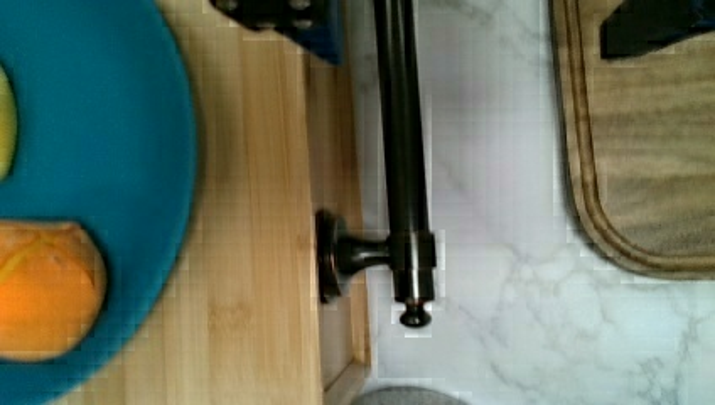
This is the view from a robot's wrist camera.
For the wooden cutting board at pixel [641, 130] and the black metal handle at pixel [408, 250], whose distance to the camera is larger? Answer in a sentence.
The more distant is the wooden cutting board.

